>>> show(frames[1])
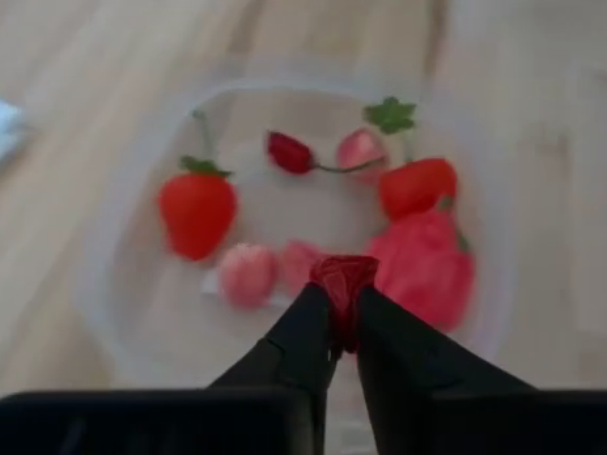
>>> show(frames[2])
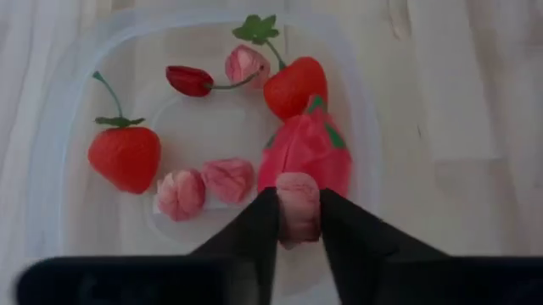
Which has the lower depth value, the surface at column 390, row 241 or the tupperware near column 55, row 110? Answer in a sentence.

The surface at column 390, row 241 is nearer the lens.

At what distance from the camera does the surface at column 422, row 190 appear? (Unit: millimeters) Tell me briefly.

Roughly 174 millimetres from the viewpoint.

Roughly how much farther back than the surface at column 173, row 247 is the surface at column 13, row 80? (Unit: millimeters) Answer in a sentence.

Depth difference is 42 millimetres.

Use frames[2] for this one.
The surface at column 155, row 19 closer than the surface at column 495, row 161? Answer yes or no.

no

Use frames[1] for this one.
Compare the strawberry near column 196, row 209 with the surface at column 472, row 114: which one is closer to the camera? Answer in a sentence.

The strawberry near column 196, row 209 sits closer.

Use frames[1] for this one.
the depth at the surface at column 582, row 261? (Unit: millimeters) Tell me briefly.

Roughly 216 millimetres.

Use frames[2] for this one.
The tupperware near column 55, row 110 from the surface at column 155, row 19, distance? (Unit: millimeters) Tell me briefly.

Roughly 105 millimetres.

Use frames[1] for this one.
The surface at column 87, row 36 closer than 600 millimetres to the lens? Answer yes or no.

yes

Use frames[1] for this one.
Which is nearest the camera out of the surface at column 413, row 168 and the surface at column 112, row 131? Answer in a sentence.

Pretty sure it's the surface at column 413, row 168.

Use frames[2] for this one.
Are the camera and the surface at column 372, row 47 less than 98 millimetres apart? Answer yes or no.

no

